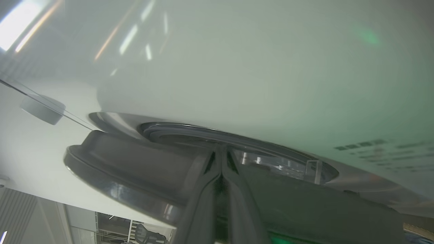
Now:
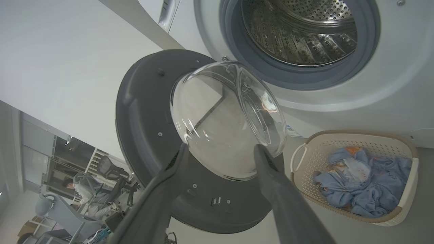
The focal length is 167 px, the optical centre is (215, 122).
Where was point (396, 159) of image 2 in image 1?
out of view
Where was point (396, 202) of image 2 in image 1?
out of view
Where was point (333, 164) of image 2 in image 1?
out of view
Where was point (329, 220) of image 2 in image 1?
out of view
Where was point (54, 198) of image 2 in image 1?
out of view
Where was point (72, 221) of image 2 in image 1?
out of view
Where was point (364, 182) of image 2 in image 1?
out of view
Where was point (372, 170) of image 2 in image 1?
out of view
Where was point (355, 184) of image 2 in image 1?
out of view
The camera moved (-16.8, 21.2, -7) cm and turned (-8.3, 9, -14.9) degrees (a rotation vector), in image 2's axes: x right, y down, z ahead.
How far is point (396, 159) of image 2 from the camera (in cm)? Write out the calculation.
Same point in image 1: out of view, so can't triangulate
Estimated depth ~ 40.5 cm
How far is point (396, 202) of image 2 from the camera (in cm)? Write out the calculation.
Same point in image 1: out of view, so can't triangulate
Estimated depth ~ 35.1 cm
